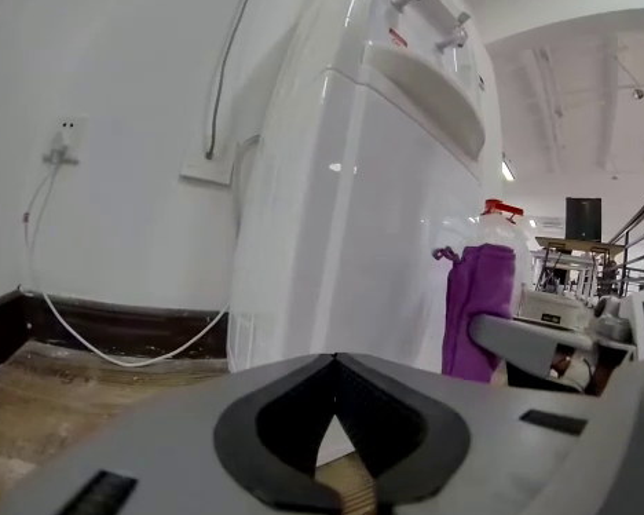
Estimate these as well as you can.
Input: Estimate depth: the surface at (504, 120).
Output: About 2748 mm.
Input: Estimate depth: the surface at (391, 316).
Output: About 187 mm.
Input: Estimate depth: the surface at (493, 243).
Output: About 502 mm.
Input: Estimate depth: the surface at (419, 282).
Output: About 202 mm.
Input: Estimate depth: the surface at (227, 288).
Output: About 380 mm.
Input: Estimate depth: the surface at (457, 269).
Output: About 168 mm.
